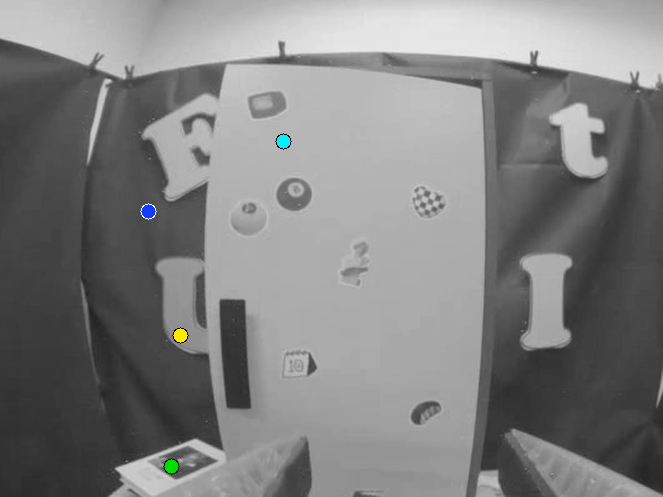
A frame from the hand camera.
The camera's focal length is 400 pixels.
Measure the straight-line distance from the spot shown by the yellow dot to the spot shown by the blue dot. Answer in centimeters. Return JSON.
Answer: {"estimate_cm": 42.7}
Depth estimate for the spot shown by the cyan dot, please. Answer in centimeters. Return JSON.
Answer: {"estimate_cm": 48.4}
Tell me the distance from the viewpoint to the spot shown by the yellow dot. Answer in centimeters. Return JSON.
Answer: {"estimate_cm": 104.5}
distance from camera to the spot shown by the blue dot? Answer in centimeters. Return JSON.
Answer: {"estimate_cm": 111.5}
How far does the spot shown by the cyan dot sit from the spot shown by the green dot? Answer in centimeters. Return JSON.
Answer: {"estimate_cm": 83.1}
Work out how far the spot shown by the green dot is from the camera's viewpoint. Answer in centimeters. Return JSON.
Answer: {"estimate_cm": 74.6}
